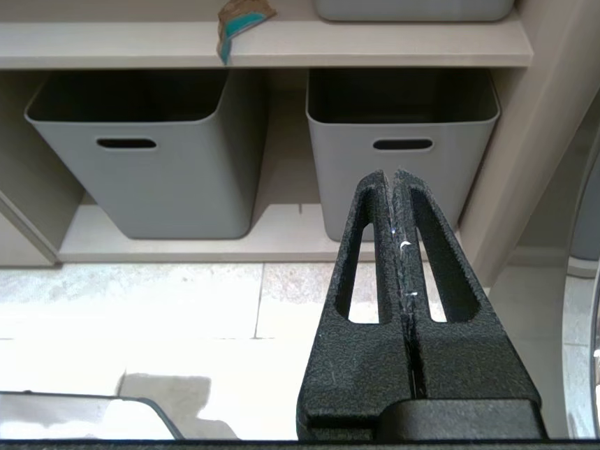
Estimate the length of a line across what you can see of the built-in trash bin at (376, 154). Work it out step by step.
Actual size ≈ 23.3 cm
Edge pixels: (313, 154), (482, 154)
Apparent size = 482 − 313 = 169 px
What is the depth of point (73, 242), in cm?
81.7
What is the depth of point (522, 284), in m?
0.533
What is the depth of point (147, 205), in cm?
73.2
